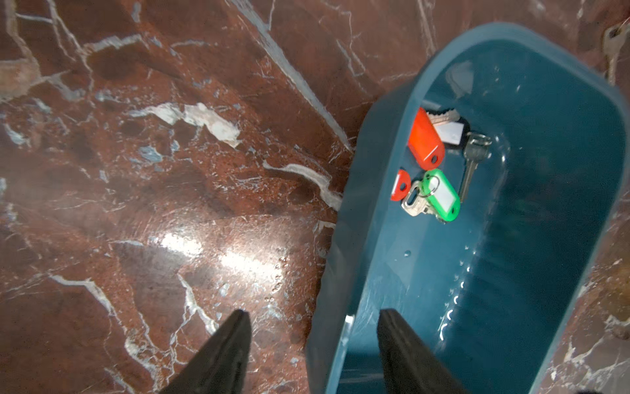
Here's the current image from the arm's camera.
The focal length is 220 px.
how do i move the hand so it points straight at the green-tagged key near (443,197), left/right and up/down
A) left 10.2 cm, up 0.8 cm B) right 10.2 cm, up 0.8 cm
B

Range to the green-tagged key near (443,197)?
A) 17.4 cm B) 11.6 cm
A

